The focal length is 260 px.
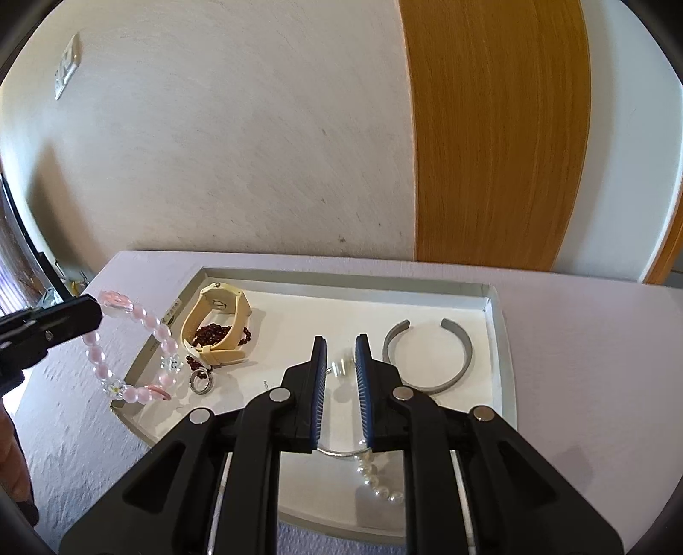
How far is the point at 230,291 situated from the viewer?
0.22 metres

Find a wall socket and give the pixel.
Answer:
(66, 66)

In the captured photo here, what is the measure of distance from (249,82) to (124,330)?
12.93 inches

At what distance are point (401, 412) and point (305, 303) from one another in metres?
0.18

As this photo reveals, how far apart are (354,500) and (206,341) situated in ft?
0.57

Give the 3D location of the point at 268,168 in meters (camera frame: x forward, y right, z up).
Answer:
(0.258, -0.076, 0.117)

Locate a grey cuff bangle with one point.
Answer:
(429, 352)

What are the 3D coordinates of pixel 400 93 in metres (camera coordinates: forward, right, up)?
(0.174, 0.050, 0.152)

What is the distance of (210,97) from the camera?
0.21m

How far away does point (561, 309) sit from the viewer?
0.609 ft

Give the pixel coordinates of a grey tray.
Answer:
(497, 337)

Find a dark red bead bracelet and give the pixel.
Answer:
(209, 331)

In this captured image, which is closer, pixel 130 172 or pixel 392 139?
pixel 392 139

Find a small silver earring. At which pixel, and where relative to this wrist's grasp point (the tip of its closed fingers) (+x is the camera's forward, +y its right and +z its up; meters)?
(342, 366), offset (0.058, 0.001, -0.029)

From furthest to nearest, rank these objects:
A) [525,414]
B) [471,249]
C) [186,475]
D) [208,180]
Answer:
[208,180] > [471,249] > [525,414] > [186,475]

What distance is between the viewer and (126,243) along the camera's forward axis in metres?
0.44

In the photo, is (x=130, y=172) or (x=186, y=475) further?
(x=130, y=172)

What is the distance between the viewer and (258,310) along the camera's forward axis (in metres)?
0.25

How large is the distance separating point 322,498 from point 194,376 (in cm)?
14.9

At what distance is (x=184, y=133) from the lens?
0.24 m

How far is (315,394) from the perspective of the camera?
0.08 meters

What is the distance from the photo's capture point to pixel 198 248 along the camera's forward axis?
382mm

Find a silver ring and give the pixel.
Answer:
[201,381]
